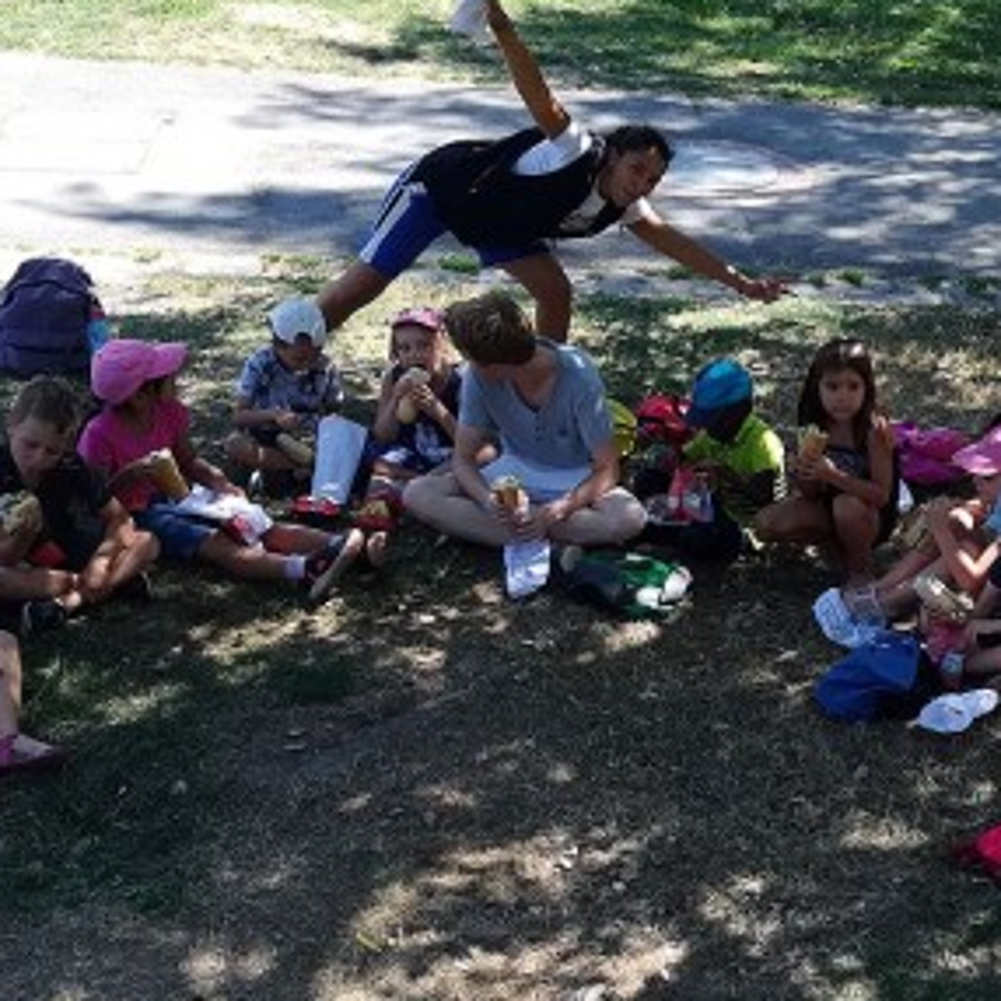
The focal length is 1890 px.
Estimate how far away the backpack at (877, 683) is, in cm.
604.7
